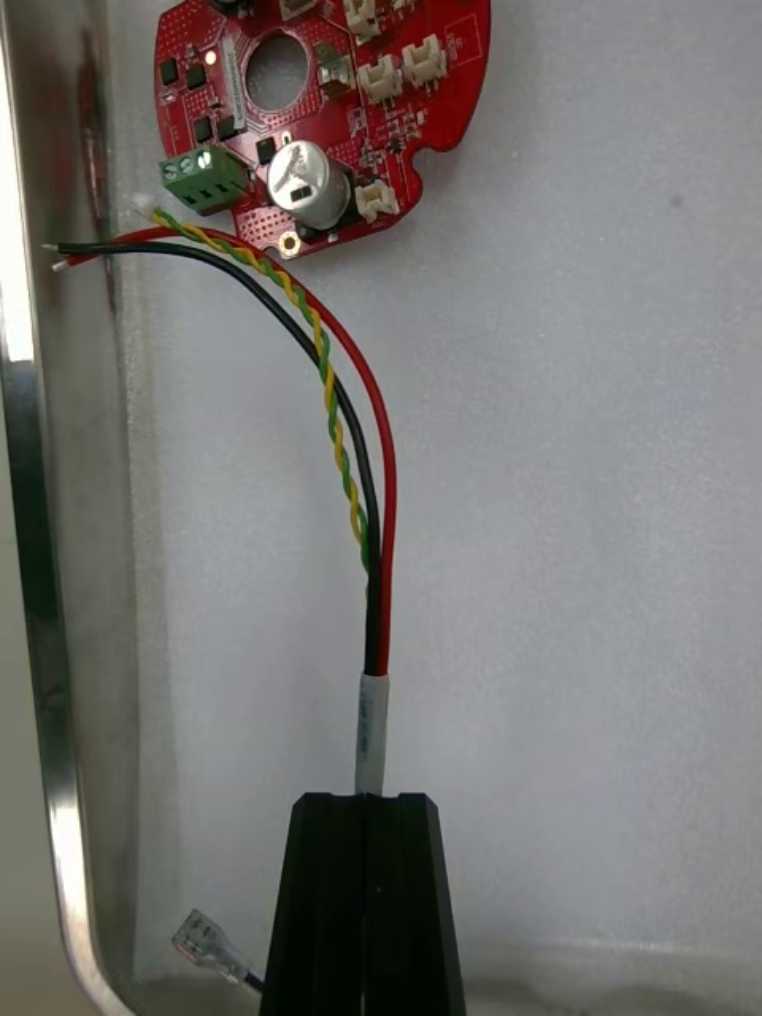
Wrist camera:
Give me the depth of the green terminal block. (Unit: m) Reply in plain English.
=> Roughly 0.154 m.
How far is the metal tray located at (46,634) from the green terminal block located at (202,177) in m? Reply in plain English.
=> I'd say 0.123 m.
How wide is the green terminal block, so I know how far to open the claw in m? Reply in plain English.
=> Around 0.021 m, I'd say.
